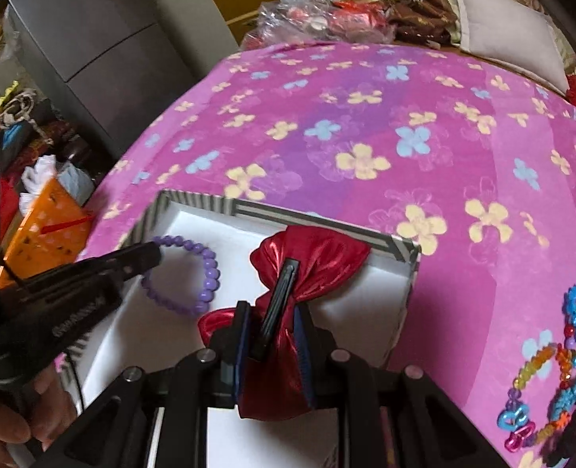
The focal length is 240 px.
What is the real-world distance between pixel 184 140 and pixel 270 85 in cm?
17.3

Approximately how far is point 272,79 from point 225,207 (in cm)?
33.0

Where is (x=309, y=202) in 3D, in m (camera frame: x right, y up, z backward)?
(0.017, 0.025, -0.192)

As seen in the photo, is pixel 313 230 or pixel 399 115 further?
pixel 399 115

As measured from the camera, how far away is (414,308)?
125 millimetres

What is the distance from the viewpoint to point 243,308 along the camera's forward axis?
0.10 m

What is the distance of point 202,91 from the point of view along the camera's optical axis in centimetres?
43.7

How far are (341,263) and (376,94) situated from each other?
0.845ft

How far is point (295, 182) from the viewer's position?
20.8 cm

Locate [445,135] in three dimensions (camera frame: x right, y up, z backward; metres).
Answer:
(0.157, 0.098, -0.189)

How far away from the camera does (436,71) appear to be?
0.27 m

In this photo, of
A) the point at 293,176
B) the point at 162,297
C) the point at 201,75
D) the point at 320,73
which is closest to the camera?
the point at 162,297

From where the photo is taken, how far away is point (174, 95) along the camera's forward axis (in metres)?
1.00

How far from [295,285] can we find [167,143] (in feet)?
1.23

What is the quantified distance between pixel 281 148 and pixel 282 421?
0.24 m

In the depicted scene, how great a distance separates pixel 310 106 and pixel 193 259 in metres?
0.23

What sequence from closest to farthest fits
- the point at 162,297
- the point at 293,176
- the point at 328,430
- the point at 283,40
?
1. the point at 328,430
2. the point at 162,297
3. the point at 293,176
4. the point at 283,40

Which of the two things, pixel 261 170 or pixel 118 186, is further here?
pixel 118 186

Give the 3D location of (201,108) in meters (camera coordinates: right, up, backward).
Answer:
(-0.164, 0.250, -0.409)

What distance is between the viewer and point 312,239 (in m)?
0.13

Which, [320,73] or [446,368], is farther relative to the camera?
[320,73]

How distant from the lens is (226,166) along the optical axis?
0.852 ft

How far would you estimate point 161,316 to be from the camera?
0.17 metres
